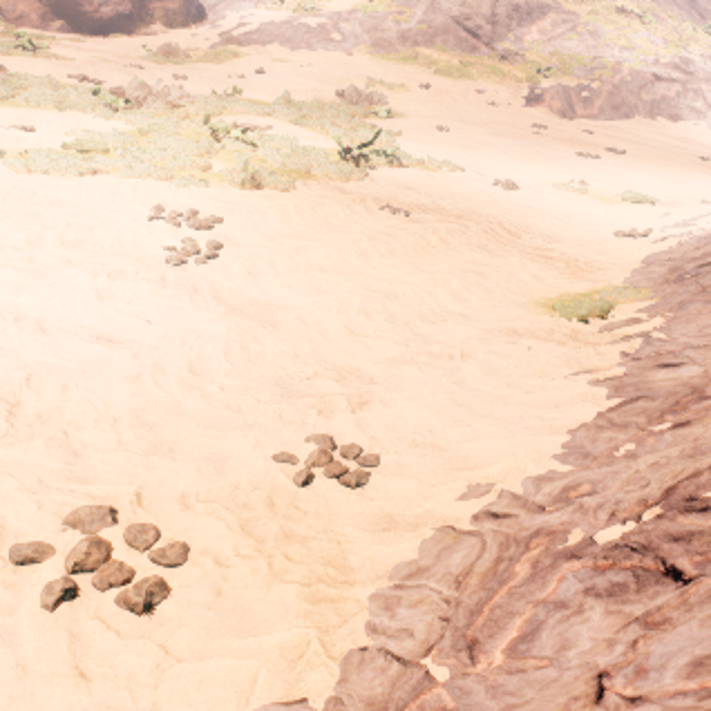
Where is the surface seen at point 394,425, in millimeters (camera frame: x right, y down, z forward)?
(260, 399, 4473)

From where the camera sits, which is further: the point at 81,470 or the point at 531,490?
the point at 81,470

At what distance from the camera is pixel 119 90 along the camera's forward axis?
1407 cm

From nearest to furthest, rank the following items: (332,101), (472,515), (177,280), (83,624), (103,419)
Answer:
(83,624)
(472,515)
(103,419)
(177,280)
(332,101)

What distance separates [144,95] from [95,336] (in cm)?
1005

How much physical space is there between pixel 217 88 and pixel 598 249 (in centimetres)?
1242

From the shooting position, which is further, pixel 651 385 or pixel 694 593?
pixel 651 385

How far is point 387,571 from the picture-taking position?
3349mm

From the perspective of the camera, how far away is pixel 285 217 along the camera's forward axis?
880 cm

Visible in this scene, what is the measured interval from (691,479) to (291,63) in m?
22.1

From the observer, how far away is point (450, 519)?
11.8 ft

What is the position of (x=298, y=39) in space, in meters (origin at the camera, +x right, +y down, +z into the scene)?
(-2.02, -11.21, 24.32)

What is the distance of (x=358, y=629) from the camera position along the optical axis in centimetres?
304

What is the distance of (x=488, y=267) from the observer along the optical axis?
809cm

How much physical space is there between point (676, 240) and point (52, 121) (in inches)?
386

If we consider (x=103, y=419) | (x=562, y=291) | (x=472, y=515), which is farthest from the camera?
(x=562, y=291)

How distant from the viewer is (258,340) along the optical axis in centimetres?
573

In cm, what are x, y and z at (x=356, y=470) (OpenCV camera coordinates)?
(3, 57, 393)

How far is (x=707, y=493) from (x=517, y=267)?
5577mm

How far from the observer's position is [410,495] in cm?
381

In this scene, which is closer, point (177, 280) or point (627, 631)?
point (627, 631)

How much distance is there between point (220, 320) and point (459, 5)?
83.7ft

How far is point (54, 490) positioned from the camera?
13.2ft
